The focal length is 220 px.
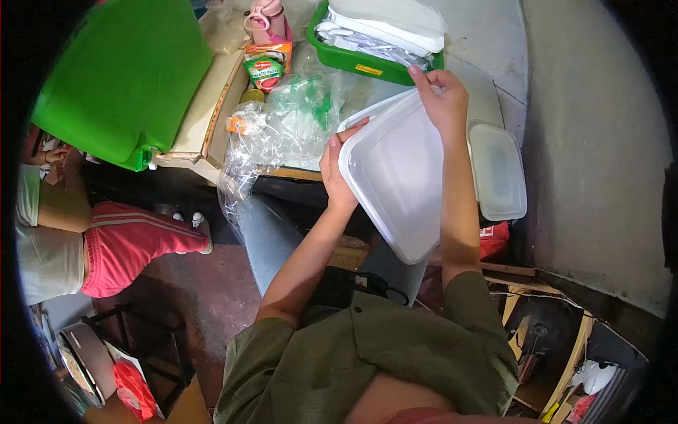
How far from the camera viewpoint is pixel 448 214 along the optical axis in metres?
0.332

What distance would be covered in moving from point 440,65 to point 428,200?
0.410 metres

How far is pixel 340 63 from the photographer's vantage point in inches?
19.35

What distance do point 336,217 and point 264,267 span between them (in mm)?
294

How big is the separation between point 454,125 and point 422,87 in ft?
0.237

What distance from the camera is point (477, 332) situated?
0.706 feet

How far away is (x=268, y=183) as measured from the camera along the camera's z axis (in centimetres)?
55.7

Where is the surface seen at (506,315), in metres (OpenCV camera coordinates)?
(0.836, 0.523, 0.832)

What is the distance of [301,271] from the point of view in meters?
0.350

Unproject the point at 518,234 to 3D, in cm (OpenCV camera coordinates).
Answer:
(131.4, 13.3, 129.8)

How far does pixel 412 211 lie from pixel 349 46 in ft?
1.445

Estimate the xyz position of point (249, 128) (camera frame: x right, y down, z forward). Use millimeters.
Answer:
(-231, -208, 440)

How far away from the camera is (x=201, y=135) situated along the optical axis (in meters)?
0.347

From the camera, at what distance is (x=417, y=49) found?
0.404 metres

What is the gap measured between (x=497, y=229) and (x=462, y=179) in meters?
1.325

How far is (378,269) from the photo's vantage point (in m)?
0.633

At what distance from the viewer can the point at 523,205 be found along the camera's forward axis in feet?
1.897
